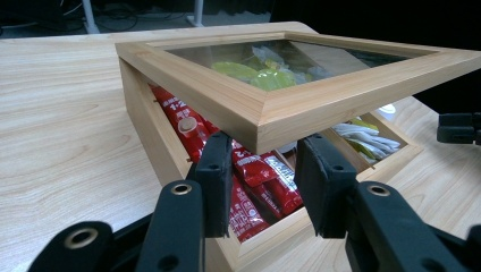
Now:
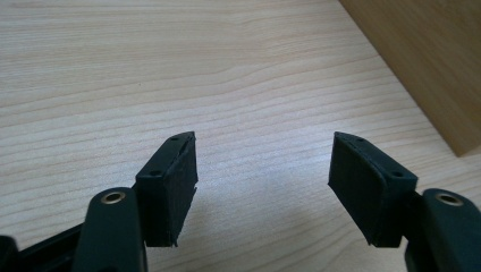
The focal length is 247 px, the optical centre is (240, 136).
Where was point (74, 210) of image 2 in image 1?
out of view
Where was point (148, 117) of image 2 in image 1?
out of view
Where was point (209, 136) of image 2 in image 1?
out of view
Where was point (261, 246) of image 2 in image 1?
out of view
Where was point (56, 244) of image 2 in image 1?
on the gripper
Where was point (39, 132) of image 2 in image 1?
out of view
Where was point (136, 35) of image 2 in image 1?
out of view
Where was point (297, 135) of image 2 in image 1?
out of view
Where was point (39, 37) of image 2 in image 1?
out of view
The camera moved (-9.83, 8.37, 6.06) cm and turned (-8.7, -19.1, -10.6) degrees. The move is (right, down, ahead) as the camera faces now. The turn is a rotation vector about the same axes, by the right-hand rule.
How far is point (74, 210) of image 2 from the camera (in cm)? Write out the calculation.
Match in image 1: out of view, so can't triangulate
Estimated depth: about 11.2 cm
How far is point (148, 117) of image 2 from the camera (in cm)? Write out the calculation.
Match in image 1: out of view, so can't triangulate
Estimated depth: about 14.2 cm
